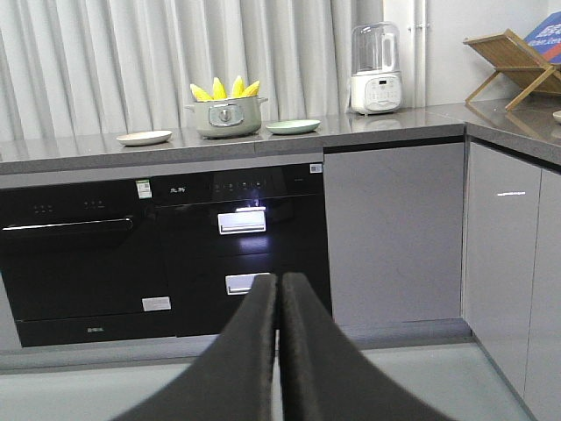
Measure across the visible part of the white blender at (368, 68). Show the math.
Physical span ≈ 21.6 cm
Endpoints: (351, 68), (399, 68)
Apparent span = 399 − 351 = 48 px
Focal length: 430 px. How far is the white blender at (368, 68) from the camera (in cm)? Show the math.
Distance from the camera = focal length × physical span ÷ apparent span = 430 × 21.6 ÷ 48 = 193.5 cm
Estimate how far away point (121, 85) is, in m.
2.014
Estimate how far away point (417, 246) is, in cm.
152.6
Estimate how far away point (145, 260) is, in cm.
154.6
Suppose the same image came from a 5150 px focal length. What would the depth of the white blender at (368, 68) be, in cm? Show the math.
Distance from the camera = focal length × physical span ÷ apparent span = 5150 × 21.6 ÷ 48 = 2317.5 cm
